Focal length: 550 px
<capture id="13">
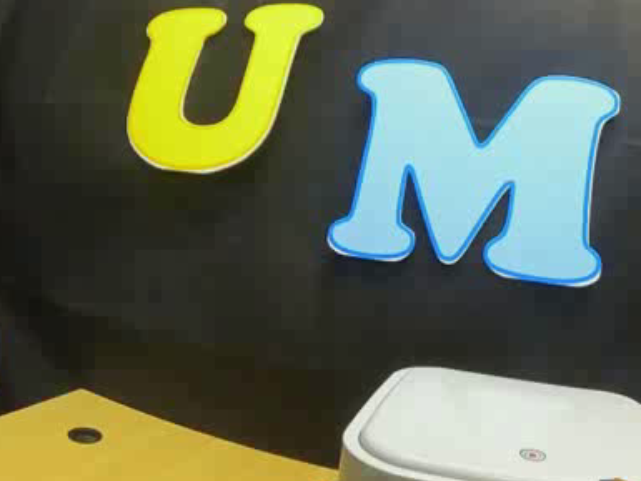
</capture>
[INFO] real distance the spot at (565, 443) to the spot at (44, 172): 92.3 centimetres
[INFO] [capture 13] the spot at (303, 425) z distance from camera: 73.5 centimetres
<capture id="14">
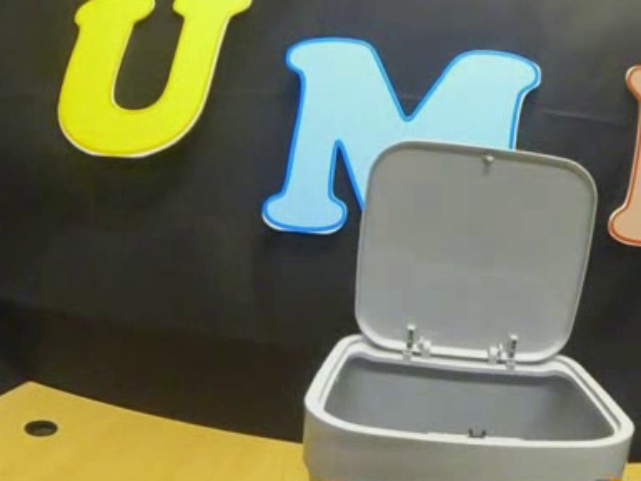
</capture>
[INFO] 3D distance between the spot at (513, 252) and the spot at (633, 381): 46.9 centimetres
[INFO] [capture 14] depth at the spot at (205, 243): 74.6 centimetres
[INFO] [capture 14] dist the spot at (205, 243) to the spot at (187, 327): 14.2 centimetres
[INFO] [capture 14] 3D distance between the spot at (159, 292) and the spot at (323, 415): 54.3 centimetres
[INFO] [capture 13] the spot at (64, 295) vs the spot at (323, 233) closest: the spot at (323, 233)
